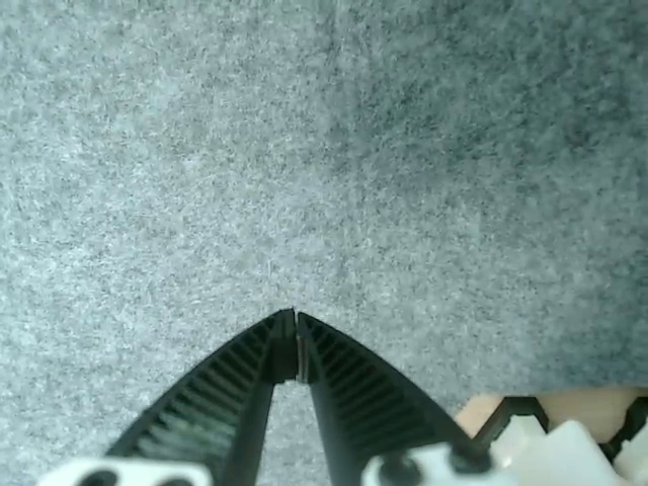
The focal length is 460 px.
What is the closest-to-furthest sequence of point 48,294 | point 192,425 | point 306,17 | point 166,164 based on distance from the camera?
point 192,425 < point 306,17 < point 166,164 < point 48,294

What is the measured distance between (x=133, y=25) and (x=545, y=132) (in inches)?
6.10

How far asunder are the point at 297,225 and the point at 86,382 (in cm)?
13.0

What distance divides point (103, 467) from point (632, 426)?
21.7 cm

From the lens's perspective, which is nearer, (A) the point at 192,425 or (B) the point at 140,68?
(A) the point at 192,425

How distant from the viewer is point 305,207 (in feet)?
0.596

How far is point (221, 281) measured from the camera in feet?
0.642

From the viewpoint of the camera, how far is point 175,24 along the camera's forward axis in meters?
0.167

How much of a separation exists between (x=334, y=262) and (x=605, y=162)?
0.350 feet

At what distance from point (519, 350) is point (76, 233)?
0.193m

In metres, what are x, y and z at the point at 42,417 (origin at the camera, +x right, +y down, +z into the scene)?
(-0.139, 0.086, 0.227)

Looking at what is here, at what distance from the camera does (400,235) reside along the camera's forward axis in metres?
0.181

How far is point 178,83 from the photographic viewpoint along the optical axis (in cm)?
17.3

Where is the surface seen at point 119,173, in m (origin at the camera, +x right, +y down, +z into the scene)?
(-0.082, -0.029, 0.186)

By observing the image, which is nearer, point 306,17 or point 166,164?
point 306,17

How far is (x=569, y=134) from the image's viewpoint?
0.541ft

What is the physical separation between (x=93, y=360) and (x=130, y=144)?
4.11 inches

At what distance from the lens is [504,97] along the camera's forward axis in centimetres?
16.3

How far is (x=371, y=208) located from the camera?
0.588 feet

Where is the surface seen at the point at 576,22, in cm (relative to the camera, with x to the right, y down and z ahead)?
(8.6, -7.4, 15.4)

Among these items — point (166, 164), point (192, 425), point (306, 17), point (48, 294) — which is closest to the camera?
point (192, 425)

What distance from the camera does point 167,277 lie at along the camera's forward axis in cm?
19.8

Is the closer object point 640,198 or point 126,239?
point 640,198
